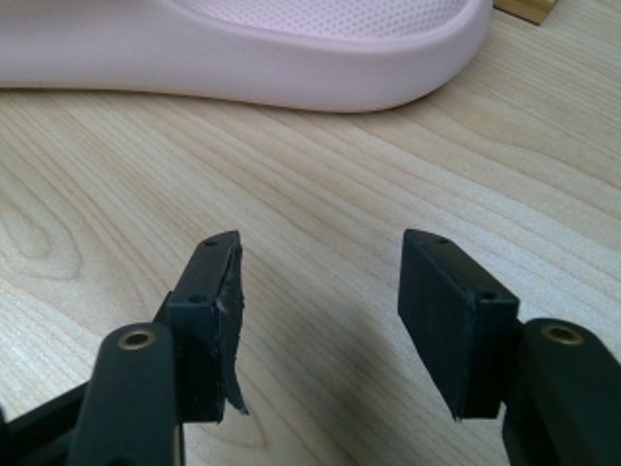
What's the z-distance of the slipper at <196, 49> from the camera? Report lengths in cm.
13.6 centimetres.
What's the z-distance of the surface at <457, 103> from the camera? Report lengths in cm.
15.6 centimetres.
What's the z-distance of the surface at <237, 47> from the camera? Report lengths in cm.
13.5 centimetres.
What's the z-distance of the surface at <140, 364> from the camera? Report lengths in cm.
6.0 centimetres.
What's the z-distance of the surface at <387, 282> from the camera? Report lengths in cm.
12.7 centimetres.
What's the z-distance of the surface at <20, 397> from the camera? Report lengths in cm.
11.2 centimetres.
